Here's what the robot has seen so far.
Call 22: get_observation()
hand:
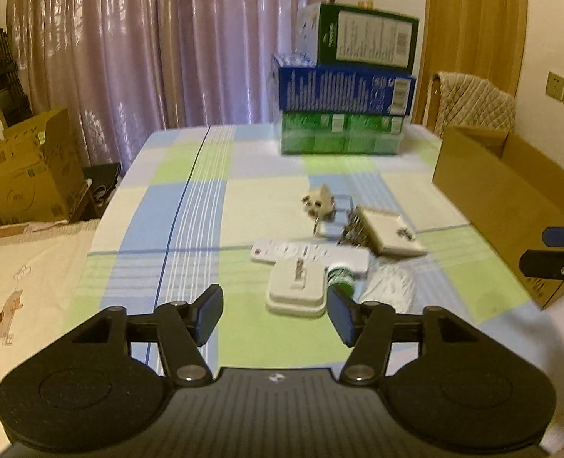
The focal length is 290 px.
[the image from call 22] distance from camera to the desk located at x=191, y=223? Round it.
41 centimetres
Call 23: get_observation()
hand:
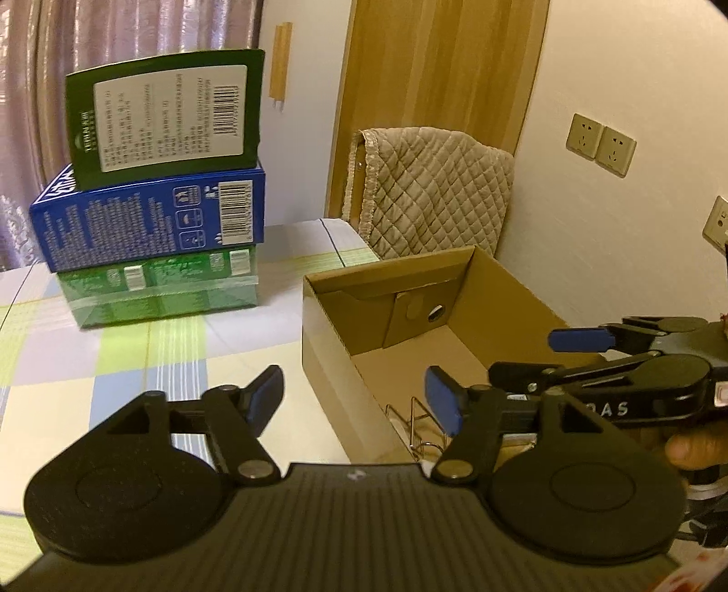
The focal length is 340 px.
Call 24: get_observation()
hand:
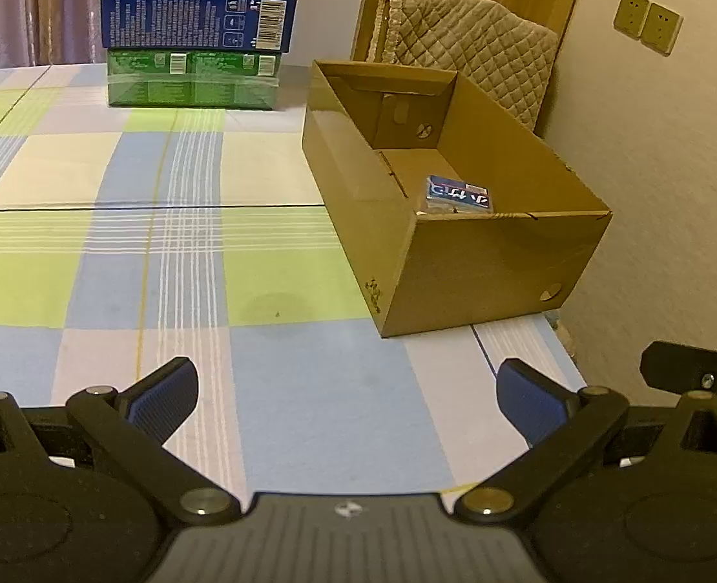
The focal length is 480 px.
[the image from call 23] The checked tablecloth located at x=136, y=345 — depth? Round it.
35 centimetres
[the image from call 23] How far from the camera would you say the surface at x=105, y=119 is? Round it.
22 centimetres
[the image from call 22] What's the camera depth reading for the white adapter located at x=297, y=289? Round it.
29 centimetres
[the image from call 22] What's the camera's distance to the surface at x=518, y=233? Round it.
31 centimetres
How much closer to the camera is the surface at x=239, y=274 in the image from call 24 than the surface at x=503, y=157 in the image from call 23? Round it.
23 centimetres
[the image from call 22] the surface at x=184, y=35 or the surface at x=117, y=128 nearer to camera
the surface at x=184, y=35
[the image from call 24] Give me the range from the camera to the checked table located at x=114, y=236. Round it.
44 centimetres
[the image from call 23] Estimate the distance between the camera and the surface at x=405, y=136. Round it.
56 centimetres
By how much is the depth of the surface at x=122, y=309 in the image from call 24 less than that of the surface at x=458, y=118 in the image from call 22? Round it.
32 centimetres
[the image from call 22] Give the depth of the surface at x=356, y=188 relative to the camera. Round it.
49 centimetres
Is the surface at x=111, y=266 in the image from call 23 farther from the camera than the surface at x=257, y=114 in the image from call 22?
no
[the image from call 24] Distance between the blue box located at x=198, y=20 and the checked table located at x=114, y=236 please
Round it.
34 centimetres
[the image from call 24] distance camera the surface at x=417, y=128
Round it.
66 centimetres
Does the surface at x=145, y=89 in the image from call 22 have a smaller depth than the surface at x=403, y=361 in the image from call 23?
no
